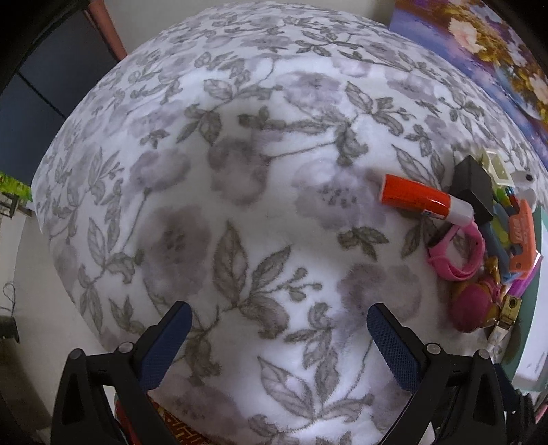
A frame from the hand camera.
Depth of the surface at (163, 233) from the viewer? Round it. 6 inches.
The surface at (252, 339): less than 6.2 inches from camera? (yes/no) Yes.
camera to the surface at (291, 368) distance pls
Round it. 5 inches.
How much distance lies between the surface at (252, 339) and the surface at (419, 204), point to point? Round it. 6 inches.
